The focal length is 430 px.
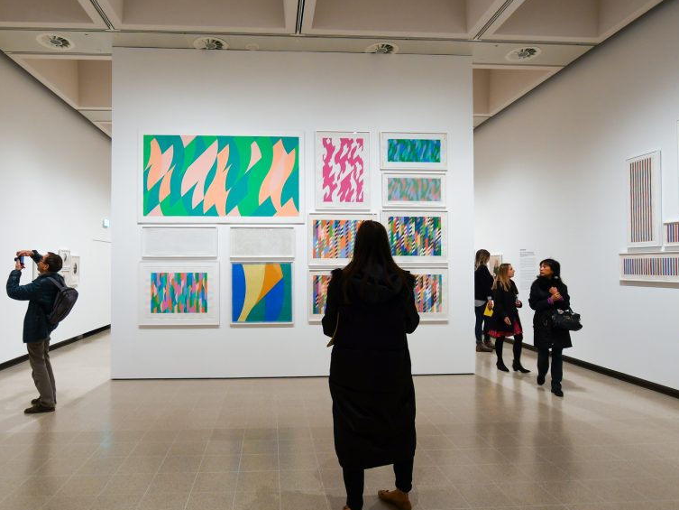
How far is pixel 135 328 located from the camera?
591 centimetres

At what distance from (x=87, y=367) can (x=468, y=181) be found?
658 centimetres

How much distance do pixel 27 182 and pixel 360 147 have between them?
5.63 meters

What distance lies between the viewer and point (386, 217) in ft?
21.2

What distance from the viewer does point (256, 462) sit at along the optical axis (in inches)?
135

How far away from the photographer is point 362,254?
2535mm

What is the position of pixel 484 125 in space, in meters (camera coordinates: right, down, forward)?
(3.23, -2.91, 10.17)

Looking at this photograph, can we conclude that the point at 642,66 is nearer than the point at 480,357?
Yes

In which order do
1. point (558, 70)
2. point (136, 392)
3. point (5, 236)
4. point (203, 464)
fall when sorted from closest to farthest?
1. point (203, 464)
2. point (136, 392)
3. point (5, 236)
4. point (558, 70)

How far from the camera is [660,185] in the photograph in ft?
19.3

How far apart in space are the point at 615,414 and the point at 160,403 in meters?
5.02

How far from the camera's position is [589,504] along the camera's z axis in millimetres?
2992

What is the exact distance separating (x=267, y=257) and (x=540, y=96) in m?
5.85

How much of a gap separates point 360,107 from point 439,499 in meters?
5.23

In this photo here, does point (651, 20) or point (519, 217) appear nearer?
point (651, 20)

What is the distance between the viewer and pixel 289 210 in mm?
6258

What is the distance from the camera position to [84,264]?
9199 mm

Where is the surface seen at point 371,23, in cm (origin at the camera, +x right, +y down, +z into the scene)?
(40, -311, 595)

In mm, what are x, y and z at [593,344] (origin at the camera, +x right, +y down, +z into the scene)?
(3846, 1367, 6977)

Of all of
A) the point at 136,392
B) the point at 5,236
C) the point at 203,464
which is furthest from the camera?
the point at 5,236

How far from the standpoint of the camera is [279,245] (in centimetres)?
621

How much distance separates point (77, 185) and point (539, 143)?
924 cm
